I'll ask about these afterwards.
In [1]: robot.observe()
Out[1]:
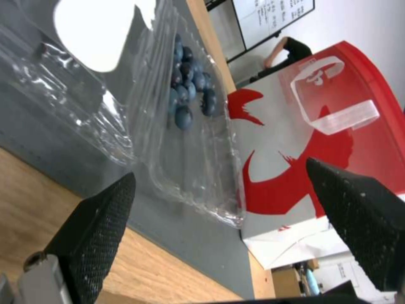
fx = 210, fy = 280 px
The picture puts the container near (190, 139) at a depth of twenty-five centimetres.
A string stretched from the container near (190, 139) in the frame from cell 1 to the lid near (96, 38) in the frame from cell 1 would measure fifteen centimetres.
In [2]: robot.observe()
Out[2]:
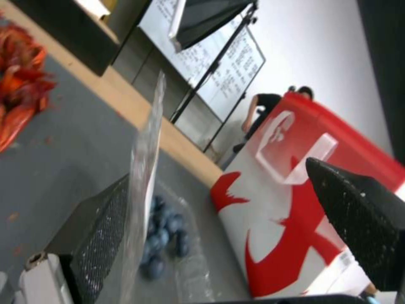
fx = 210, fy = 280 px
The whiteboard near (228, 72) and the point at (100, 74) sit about two hundred thirty centimetres from each other.
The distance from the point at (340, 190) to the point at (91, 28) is fifty-one centimetres.
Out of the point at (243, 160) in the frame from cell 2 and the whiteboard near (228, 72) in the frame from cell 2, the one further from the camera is the whiteboard near (228, 72) in the frame from cell 2.
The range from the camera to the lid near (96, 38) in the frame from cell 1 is twelve centimetres.
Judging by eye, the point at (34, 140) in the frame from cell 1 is nine centimetres from the camera.
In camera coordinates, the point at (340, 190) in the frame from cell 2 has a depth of nine centimetres.
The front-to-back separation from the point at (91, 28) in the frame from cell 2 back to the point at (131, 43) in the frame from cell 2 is one hundred ninety-one centimetres.
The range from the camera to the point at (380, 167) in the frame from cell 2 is thirty-one centimetres.
